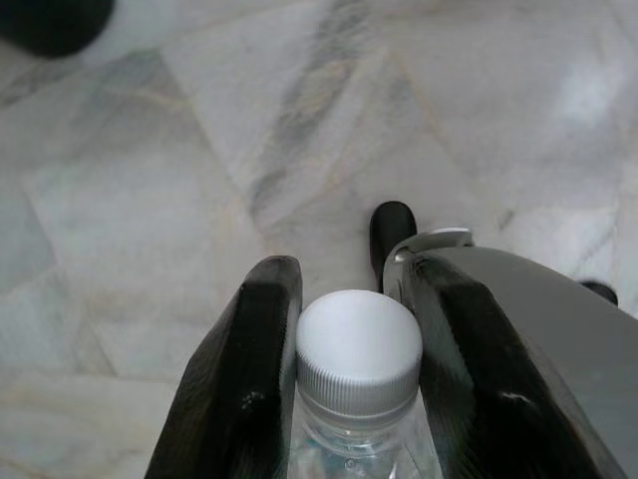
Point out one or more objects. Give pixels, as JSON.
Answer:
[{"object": "clear plastic bottle", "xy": [359, 394]}]

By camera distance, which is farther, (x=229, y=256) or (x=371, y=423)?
(x=229, y=256)

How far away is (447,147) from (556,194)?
6.89 inches

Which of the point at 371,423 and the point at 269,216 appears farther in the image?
the point at 269,216

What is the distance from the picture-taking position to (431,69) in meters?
0.62

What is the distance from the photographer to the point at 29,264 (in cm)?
68.6

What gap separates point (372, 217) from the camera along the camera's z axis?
619 millimetres

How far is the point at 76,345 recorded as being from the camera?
2.217 ft

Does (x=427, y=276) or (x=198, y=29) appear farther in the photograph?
(x=198, y=29)

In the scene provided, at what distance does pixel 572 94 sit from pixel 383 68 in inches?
11.15

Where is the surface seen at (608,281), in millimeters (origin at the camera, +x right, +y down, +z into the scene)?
(419, 66, 594)

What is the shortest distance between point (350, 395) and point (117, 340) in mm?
697

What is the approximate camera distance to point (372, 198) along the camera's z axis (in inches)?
24.56

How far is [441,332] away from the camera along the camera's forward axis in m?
0.07

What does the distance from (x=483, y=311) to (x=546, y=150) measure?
2.058ft

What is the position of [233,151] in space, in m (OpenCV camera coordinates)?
(-0.142, -0.137, 0.649)

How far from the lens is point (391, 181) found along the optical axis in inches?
24.44

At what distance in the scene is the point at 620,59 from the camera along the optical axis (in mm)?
600
